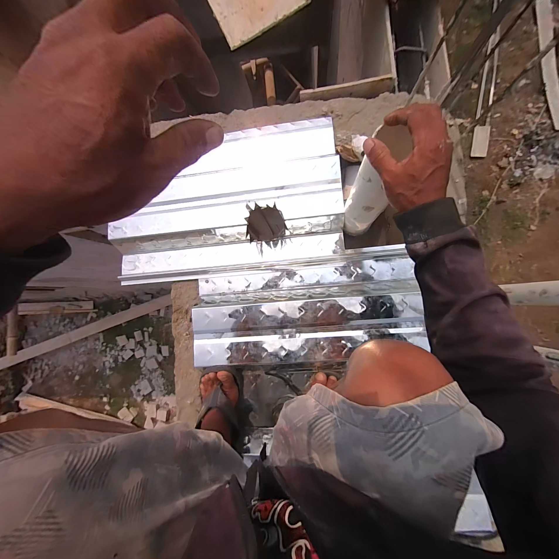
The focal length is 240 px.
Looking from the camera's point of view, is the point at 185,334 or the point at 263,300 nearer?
the point at 263,300

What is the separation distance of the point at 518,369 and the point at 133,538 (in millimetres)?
389

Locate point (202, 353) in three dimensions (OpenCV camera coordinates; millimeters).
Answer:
(-182, 177, 559)

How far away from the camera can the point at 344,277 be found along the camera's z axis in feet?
1.884

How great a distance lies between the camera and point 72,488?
169 mm

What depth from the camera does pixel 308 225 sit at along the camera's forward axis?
564 millimetres

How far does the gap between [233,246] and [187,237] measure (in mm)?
119

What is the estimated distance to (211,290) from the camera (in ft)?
2.017

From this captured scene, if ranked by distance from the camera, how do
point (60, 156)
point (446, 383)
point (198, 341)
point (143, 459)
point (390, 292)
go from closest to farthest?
point (60, 156)
point (446, 383)
point (143, 459)
point (390, 292)
point (198, 341)

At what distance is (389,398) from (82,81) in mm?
244

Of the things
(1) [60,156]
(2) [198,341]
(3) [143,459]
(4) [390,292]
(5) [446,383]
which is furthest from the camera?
(2) [198,341]

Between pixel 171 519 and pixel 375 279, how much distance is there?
52.7cm

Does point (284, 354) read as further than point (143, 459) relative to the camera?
Yes

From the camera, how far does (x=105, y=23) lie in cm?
11.2

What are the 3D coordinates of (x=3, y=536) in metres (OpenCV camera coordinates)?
(-0.167, 0.156, 0.142)

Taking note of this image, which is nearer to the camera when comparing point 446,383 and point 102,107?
point 102,107

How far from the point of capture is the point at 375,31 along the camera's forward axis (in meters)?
0.747

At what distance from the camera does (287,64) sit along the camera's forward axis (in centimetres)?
207.3

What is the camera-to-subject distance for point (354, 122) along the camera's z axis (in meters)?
0.597

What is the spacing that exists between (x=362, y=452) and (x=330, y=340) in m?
0.350

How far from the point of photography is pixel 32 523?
150mm

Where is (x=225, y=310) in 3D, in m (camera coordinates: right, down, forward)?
(-0.128, 0.073, 0.556)

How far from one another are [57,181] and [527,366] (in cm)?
40.7
